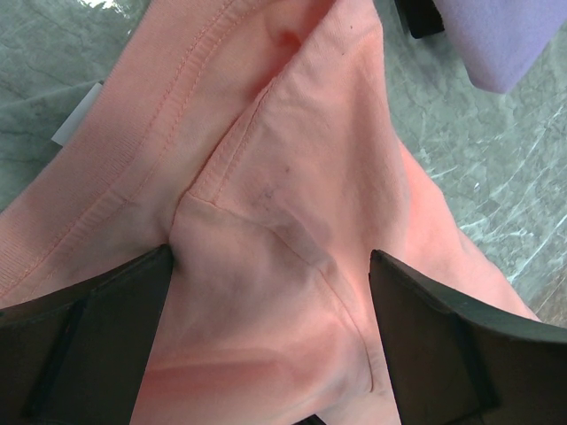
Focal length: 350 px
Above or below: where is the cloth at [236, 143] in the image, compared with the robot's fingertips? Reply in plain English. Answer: The cloth at [236, 143] appears above the robot's fingertips in the image.
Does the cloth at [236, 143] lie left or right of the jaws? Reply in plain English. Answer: Easy: left.
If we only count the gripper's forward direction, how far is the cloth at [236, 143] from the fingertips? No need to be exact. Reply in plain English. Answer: 3 cm more.
